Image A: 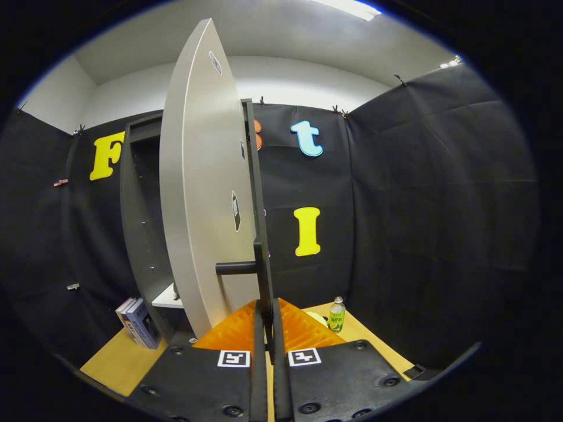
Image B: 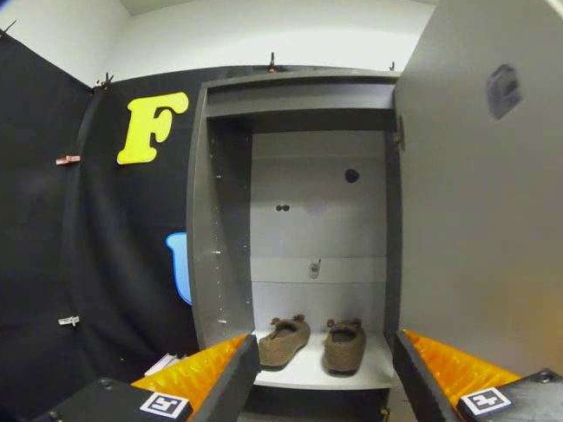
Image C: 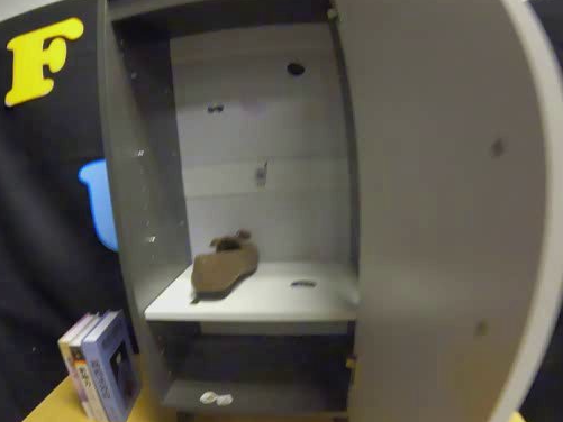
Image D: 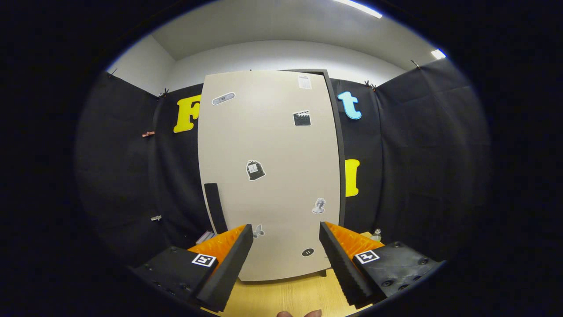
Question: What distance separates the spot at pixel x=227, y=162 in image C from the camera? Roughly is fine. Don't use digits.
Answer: Seventy-five centimetres.

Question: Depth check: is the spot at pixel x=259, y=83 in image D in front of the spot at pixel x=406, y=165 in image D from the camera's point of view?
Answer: Yep.

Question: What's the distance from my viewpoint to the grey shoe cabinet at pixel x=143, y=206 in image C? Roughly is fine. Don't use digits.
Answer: Fifty-seven centimetres.

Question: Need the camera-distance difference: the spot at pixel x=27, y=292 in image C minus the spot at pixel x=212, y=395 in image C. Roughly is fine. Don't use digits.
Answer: Thirty-three centimetres.

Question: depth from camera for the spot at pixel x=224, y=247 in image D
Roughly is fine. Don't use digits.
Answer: Nine centimetres.

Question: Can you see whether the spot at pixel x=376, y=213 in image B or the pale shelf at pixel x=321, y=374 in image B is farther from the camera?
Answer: The spot at pixel x=376, y=213 in image B.

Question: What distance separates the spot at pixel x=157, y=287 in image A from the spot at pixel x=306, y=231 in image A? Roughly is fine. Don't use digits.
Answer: Seventy-six centimetres.

